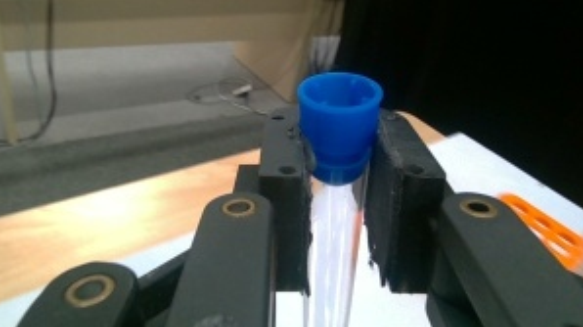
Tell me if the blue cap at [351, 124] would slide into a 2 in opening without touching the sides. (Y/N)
Y.

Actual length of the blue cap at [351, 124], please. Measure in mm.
26 mm.

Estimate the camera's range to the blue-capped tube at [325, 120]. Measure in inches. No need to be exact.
4 in.

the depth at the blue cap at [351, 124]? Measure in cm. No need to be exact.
9 cm.

